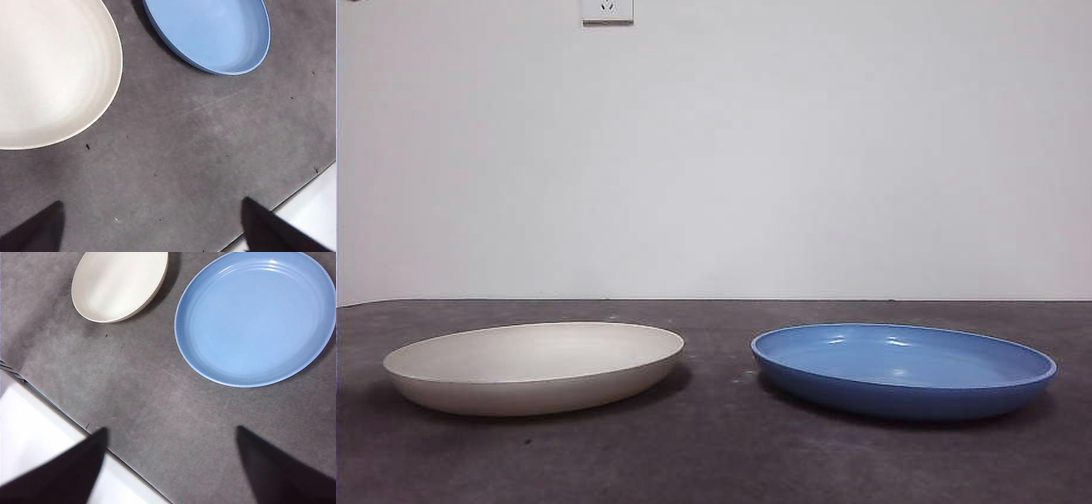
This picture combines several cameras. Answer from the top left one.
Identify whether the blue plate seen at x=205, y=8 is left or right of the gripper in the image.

Right, no doubt.

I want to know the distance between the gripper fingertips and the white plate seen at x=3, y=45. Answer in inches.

Approximately 10.0 in.

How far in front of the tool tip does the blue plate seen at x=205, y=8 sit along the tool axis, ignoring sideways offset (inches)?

It's 14.9 in.

